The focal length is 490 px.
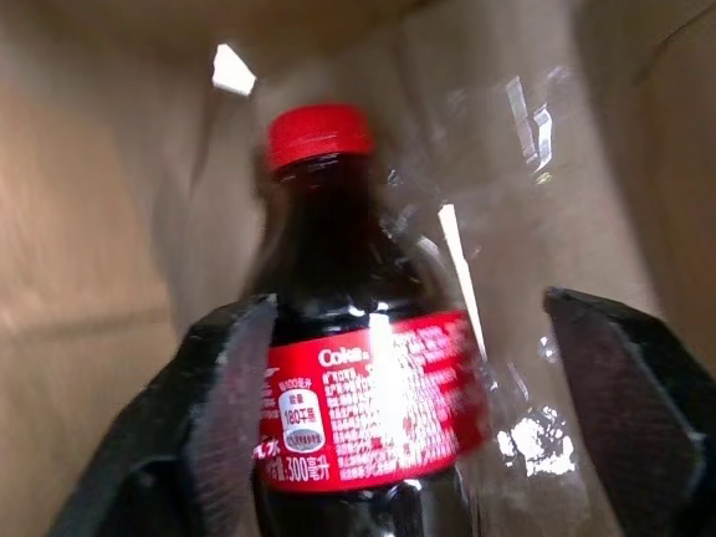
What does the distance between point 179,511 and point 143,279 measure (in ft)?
0.254

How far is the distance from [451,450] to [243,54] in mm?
134

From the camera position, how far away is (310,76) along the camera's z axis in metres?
0.163

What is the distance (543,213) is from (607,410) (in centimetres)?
7.8

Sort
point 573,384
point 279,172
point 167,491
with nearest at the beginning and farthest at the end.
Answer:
point 167,491
point 573,384
point 279,172

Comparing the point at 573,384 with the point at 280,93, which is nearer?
the point at 573,384

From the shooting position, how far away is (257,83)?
16.2 centimetres

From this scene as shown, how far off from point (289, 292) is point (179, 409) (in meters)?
0.048

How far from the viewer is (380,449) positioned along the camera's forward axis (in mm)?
98

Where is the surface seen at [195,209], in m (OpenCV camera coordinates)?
(-0.048, -0.018, 0.145)

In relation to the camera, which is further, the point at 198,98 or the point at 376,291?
the point at 198,98

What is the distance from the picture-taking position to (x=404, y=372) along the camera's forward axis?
103mm

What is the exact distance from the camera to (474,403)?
0.368ft

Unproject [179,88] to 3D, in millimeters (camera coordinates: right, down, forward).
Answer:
(-54, -55, 148)

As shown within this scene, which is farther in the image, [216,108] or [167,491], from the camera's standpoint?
[216,108]

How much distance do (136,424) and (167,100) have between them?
0.364ft

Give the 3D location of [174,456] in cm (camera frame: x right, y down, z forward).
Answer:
(-2.2, 2.3, 6.0)

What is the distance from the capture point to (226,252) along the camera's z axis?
0.479 ft

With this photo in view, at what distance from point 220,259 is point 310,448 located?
0.067 meters

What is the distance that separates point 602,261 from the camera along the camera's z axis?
0.139 meters

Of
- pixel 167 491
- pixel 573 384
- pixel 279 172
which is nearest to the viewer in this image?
pixel 167 491

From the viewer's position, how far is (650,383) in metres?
0.066

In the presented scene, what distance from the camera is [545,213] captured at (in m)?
0.144
